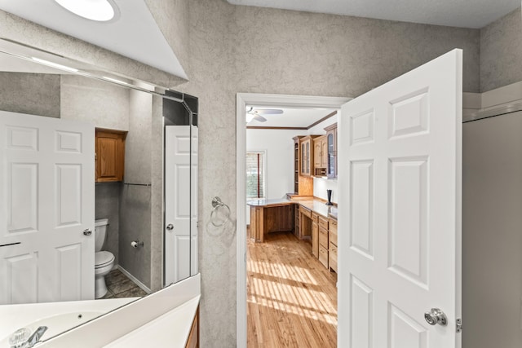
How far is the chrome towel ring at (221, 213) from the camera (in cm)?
158.7
